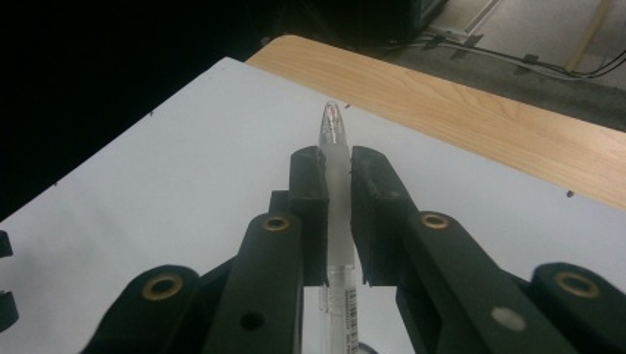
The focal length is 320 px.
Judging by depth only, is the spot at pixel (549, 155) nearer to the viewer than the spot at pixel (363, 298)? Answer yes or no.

no

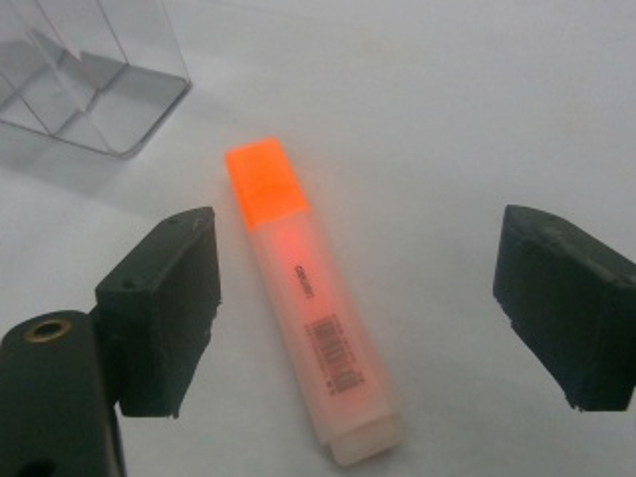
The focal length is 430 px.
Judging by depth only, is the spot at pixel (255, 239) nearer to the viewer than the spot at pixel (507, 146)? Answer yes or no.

yes

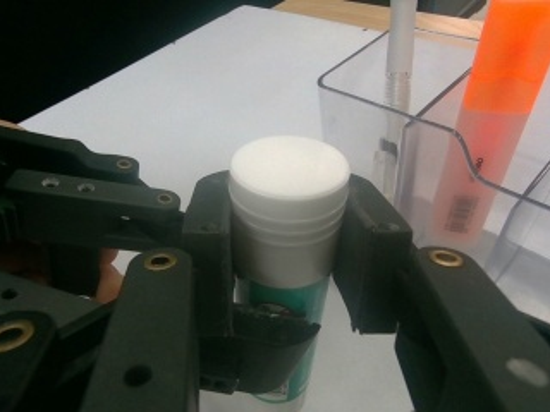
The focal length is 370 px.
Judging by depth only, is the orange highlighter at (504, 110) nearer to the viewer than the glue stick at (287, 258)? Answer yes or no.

no

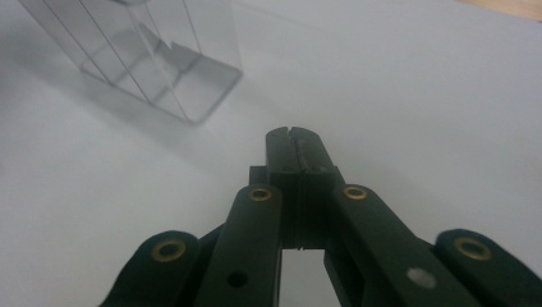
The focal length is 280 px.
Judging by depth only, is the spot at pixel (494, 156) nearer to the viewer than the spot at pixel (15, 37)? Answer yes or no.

yes

